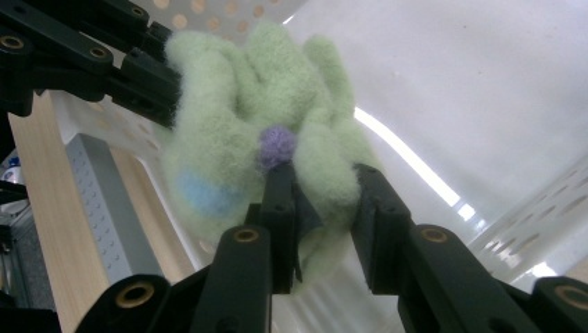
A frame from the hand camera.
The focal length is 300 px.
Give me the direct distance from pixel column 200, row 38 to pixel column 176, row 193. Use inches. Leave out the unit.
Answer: 2.0
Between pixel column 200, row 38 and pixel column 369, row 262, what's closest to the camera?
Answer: pixel column 369, row 262
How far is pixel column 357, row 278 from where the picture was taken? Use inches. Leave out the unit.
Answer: 6.1
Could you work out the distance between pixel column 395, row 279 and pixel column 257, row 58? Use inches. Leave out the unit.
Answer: 3.2
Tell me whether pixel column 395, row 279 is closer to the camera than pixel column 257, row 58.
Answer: Yes
